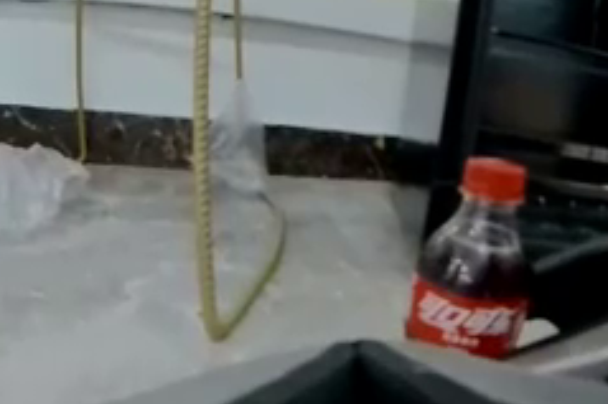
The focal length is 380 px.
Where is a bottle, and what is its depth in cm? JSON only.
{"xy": [469, 303], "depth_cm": 16.1}
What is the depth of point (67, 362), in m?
0.195
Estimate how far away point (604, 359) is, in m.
0.116
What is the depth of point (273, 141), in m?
0.671
